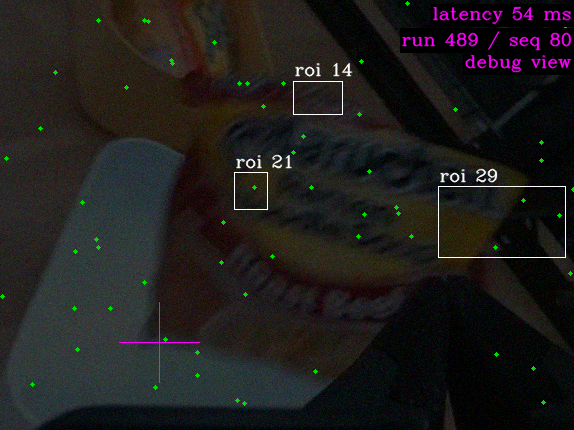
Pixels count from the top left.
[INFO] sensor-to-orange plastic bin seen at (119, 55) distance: 12.0 inches.
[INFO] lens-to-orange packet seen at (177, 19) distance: 15.7 inches.
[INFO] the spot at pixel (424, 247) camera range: 6.0 inches.
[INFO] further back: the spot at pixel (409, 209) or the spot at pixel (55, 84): The spot at pixel (55, 84).
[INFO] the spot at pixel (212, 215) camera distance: 6.2 inches.
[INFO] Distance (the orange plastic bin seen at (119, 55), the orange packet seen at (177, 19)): 4.2 inches.
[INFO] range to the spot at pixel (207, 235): 6.2 inches.
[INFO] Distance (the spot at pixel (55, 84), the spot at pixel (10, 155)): 2.6 inches.
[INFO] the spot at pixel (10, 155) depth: 12.8 inches.
